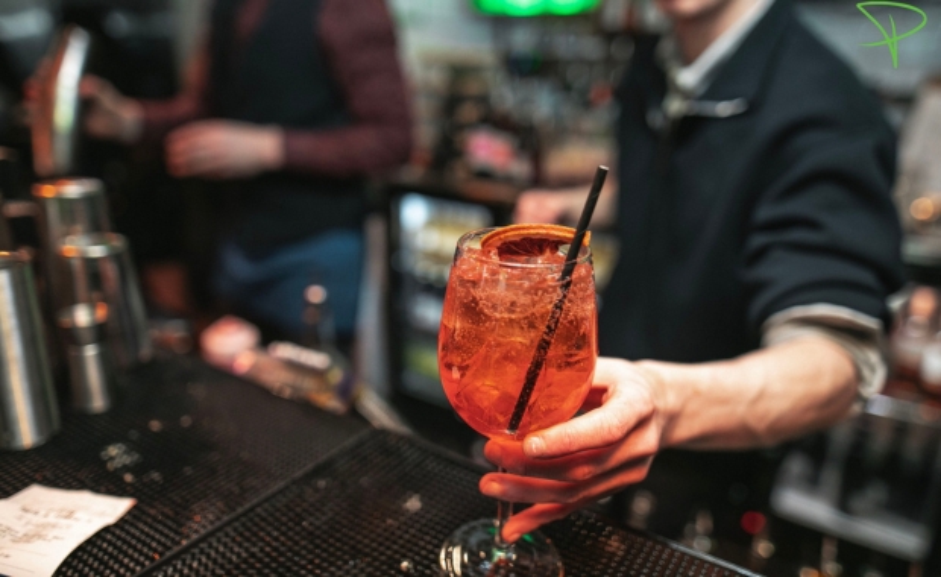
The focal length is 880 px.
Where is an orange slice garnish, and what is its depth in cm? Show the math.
Location: (530, 240)
Edges: (480, 243), (591, 236)
Size in pixels = √((591 - 480)² + (243 - 236)²) = 111 px
Physical size ≈ 6.4 cm
Depth = focal length · physical size / size in pixels = 880 · 6.4 / 111 = 50.7 cm
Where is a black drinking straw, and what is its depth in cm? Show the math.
Location: (559, 304)
Edges: (513, 431), (604, 167)
Size in pixels = √((604 - 513)² + (431 - 167)²) = 279 px
Physical size ≈ 15.1 cm
Depth = focal length · physical size / size in pixels = 880 · 15.1 / 279 = 47.6 cm
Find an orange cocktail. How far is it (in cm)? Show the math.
Location: (512, 339)
Edges: (515, 258), (518, 435)
Size in pixels = √((518 - 515)² + (435 - 258)²) = 177 px
Physical size ≈ 9.9 cm
Depth = focal length · physical size / size in pixels = 880 · 9.9 / 177 = 49.2 cm
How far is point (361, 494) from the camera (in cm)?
56.8
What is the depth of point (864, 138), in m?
0.726
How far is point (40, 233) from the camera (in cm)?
67.7
